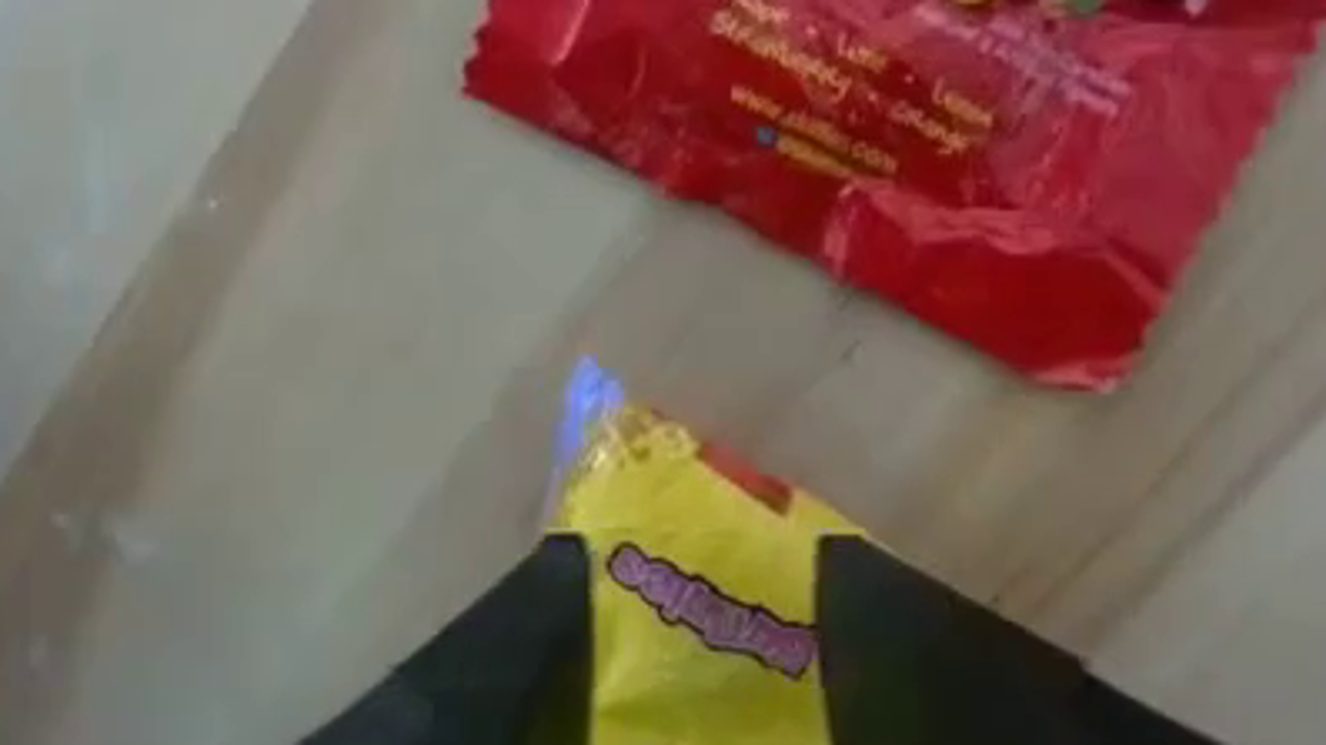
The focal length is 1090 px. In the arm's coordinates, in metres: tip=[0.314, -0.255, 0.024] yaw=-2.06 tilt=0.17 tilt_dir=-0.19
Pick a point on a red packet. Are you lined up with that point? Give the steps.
Red packet: pixel (920, 11)
Going straight down, the gripper lands at: (705, 561)
Offset right in the image ≈ 0.023 m
Offset up in the image ≈ 0.057 m
Image right, in the arm's axes = (cos(yaw), sin(yaw)) = (cos(-2.06), sin(-2.06)) = (-0.470, -0.883)
Image up, in the arm's axes = (-sin(yaw), cos(yaw)) = (0.883, -0.470)
Move = offset right * image right + offset up * image up = 0.023 * (-0.470, -0.883) + 0.057 * (0.883, -0.470) = (0.040, -0.047) m
New position = tip + move = (0.314, -0.255) + (0.040, -0.047) = (0.354, -0.302) m
Length of the move = sqrt(0.040^2 + (-0.047)^2) = 0.062 m
Lined up (within 0.02 m)? 0.062 >= 0.02, so no
